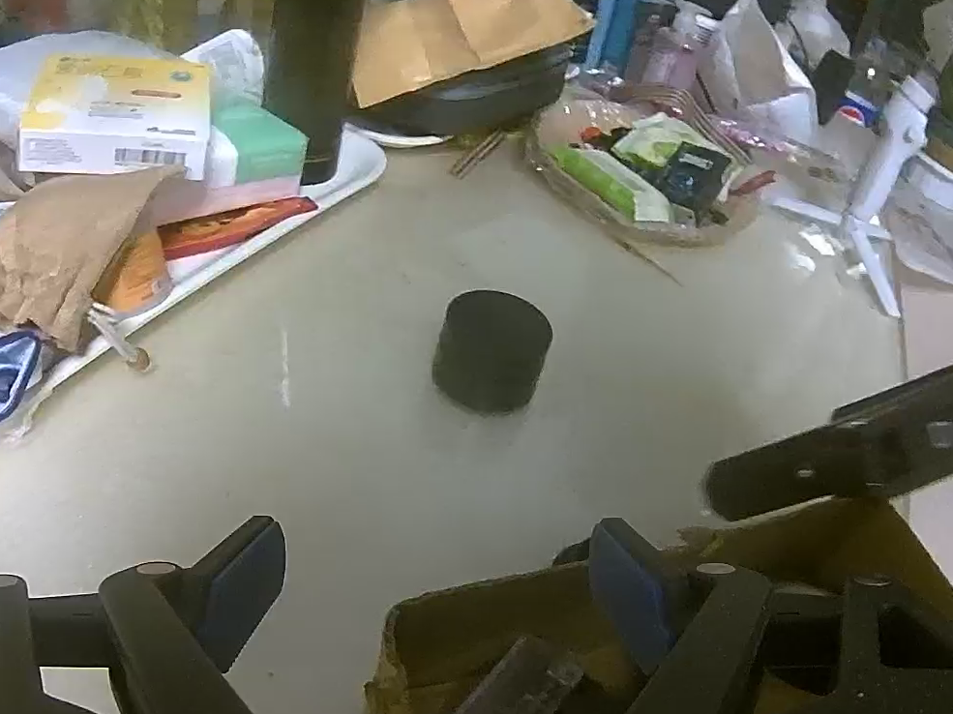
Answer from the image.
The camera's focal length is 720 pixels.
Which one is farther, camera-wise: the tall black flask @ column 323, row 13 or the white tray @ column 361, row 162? the white tray
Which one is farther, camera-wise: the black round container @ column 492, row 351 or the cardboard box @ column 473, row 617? the black round container
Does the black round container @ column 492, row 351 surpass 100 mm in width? no
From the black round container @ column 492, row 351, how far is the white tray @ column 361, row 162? 25.1 cm
